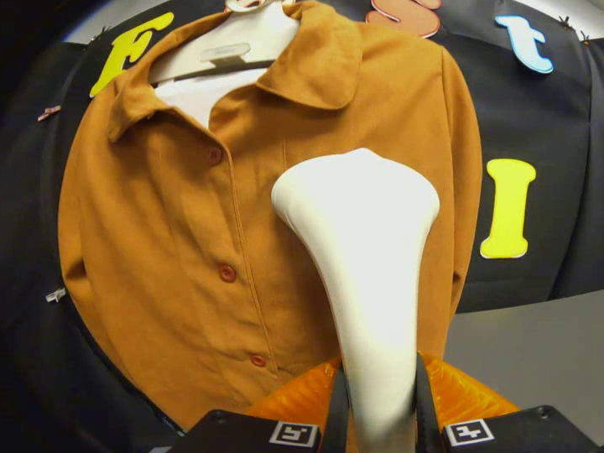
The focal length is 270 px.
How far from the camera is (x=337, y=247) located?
120 millimetres

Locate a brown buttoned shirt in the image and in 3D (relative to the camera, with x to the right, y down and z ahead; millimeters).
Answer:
(175, 246), at (-108, 17, 214)

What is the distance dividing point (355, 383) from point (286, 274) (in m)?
0.115

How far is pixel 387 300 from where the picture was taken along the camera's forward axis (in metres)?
0.110

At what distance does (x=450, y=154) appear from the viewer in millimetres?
177

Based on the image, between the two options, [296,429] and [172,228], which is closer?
[296,429]

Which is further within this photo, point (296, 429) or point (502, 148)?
point (502, 148)

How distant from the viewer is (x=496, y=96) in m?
0.517

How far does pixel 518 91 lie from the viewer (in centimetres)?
49.7

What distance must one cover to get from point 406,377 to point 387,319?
0.033 m

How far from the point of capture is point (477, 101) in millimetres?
533

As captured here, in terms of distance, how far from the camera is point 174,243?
214mm

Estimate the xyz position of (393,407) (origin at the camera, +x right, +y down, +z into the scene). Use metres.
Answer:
(0.033, 0.091, 0.090)

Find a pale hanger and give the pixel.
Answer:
(233, 40)

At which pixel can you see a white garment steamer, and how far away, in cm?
(364, 262), 11.5 cm

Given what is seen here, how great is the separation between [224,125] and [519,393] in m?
0.380

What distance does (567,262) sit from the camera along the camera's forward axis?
62.0 centimetres

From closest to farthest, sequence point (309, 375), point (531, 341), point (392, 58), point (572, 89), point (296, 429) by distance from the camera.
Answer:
point (296, 429), point (309, 375), point (392, 58), point (531, 341), point (572, 89)

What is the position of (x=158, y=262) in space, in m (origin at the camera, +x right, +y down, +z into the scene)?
(-0.129, 0.032, 0.217)

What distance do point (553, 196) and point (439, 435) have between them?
0.900 meters
